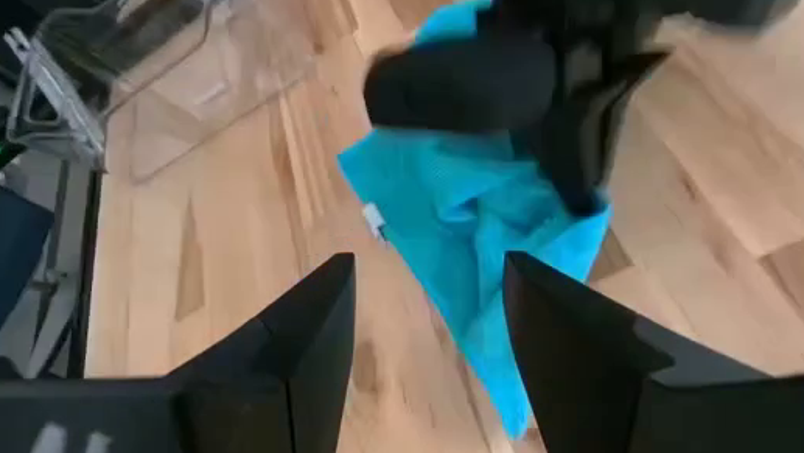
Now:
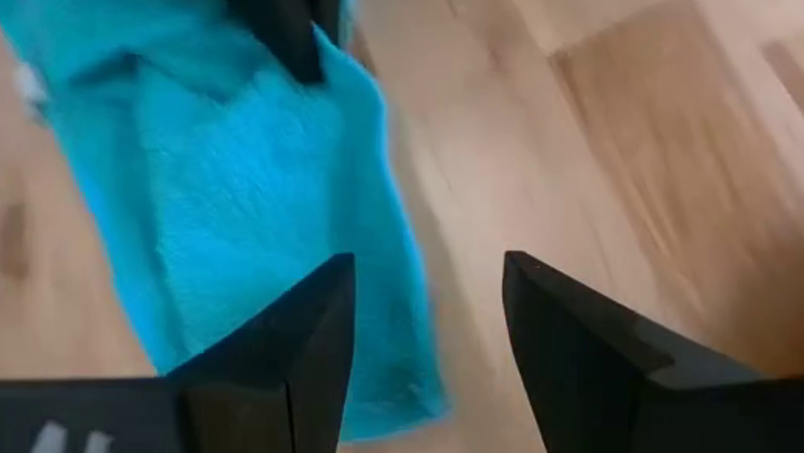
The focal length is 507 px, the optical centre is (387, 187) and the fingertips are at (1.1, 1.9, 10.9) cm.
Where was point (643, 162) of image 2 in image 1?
out of view
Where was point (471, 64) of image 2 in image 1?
[702, 261]
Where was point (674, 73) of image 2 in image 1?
out of view
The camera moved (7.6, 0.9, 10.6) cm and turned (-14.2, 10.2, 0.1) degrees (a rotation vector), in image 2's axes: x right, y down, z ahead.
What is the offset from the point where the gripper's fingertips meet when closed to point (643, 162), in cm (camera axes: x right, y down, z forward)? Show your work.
In image 1: out of view, so can't triangulate
Estimated depth ≈ 12.4 cm
Right of the camera = (x − centre x) × depth ÷ focal length = (643 − 387) × 12.4 ÷ 507 = 6.3 cm
Down from the camera = (y − centre y) × depth ÷ focal length = (162 − 187) × 12.4 ÷ 507 = -0.6 cm
From the fingertips = (right, down, depth) − fingertips = (6.3, -0.6, 12.4) − (1.1, 1.9, 10.9) = (5.2, -2.5, 1.5) cm
Between the fingers? no
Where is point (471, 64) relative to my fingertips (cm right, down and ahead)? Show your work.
In image 1: (702, 261)
Lens distortion: small
Without the rotation = (702, 261) rotated by (14.2, -10.2, -0.1) degrees = (587, 133)
Parallax in x = 587 − 471 = 116 px
Pixels from centre = 587 − 387 = 200 px
Depth = (focal length × move right − pixels from centre × move ahead) ÷ parallax = (507 × 7.6 − 200 × 10.6) ÷ 116 = (3853.2 − 2120) ÷ 116 = 1733.2 ÷ 116 = 14.9 cm
Right of the camera = (x − centre x) × depth ÷ focal length = (471 − 387) × 14.9 ÷ 507 = 2.5 cm
Down from the camera = (y − centre y) × depth ÷ focal length = (64 − 187) × 14.9 ÷ 507 = -3.6 cm
From the fingertips = (right, down, depth) − fingertips = (2.5, -3.6, 14.9) − (1.1, 1.9, 10.9) = (1.4, -5.5, 4.0) cm
Between the fingers? no
